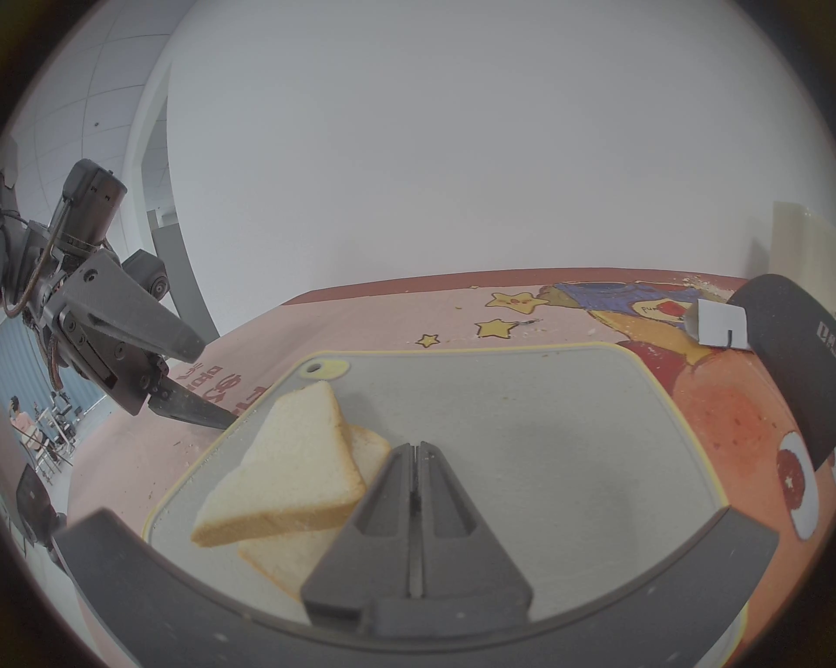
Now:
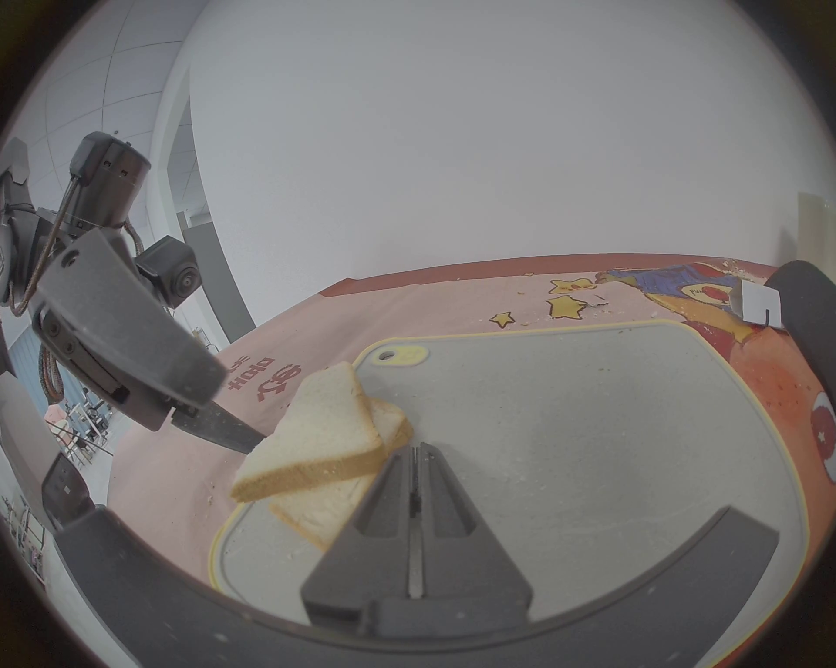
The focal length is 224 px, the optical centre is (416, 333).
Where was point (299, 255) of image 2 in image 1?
[263, 260]
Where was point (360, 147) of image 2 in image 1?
[323, 156]
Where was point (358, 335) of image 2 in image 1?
[298, 347]
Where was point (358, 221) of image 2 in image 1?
[318, 230]
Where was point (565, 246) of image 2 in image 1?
[518, 260]
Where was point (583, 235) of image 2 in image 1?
[536, 248]
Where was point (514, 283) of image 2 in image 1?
[457, 297]
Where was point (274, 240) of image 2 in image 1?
[240, 244]
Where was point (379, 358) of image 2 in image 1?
[306, 371]
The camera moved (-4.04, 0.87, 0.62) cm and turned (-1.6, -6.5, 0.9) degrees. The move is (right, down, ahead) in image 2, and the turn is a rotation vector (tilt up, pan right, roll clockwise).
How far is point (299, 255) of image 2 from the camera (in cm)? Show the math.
In image 1: (263, 260)
Lens distortion: too large to triangulate
Depth by eye ≈ 59.1 cm
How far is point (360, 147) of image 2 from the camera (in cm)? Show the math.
In image 1: (323, 156)
Lens distortion: too large to triangulate
Depth by eye ≈ 37.3 cm
